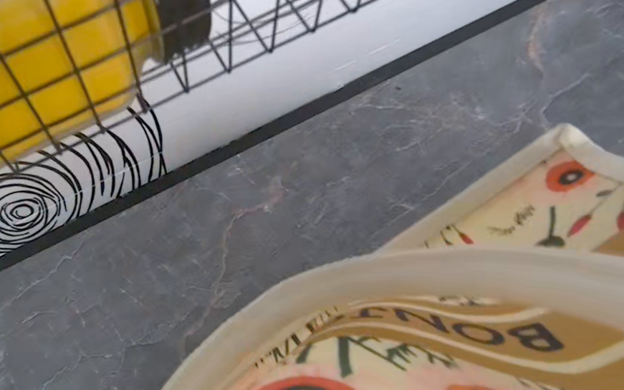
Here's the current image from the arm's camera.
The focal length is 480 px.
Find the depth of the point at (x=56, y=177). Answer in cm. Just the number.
39.4
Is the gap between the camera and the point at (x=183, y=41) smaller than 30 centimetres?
Yep.
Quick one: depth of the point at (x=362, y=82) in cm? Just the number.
52.1
